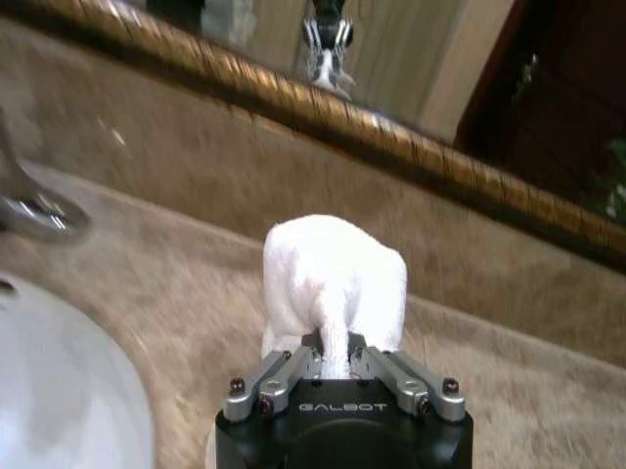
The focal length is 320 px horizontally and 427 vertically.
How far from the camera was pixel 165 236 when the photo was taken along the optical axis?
391 mm

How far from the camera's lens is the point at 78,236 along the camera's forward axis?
347 millimetres

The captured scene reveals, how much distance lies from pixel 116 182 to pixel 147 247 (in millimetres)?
81

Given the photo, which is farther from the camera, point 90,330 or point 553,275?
point 553,275

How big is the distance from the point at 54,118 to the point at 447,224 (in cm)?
47.8

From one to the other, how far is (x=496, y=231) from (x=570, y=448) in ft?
0.71

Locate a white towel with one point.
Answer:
[335, 273]

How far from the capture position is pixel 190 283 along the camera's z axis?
36.2 cm

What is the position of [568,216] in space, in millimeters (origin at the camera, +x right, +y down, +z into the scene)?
(316, -20, 388)

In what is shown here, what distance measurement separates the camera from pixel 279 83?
334 mm

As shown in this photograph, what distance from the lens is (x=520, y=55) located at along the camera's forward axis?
1301 millimetres

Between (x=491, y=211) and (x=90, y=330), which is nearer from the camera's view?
(x=90, y=330)

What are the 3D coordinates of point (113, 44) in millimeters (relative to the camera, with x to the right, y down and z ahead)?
(-204, -148, 321)

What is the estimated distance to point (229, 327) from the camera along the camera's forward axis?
13.52 inches

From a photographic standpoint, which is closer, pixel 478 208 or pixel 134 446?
pixel 134 446

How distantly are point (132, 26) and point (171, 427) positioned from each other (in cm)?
28.8

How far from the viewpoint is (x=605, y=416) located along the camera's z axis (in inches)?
17.41

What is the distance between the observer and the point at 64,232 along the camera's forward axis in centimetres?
33.6
